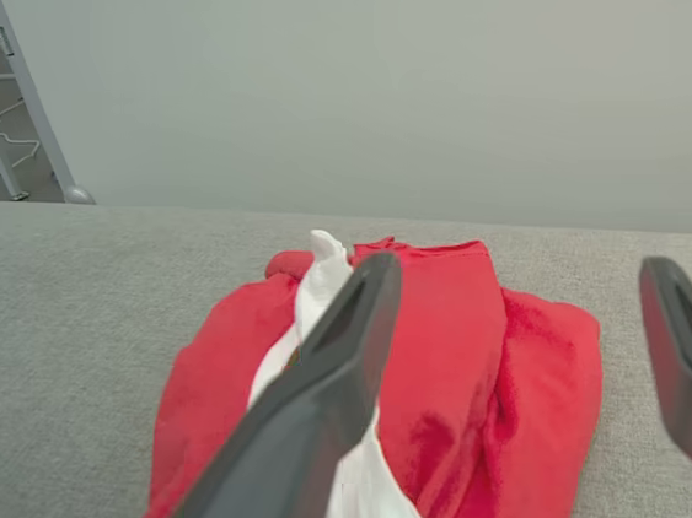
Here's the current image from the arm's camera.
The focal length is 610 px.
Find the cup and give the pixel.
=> Can't see any cup
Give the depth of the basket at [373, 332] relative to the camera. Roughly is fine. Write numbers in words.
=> Not in the image
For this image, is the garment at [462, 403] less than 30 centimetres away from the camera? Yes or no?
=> Yes
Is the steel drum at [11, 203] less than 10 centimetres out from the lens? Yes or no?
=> No steel drum in view
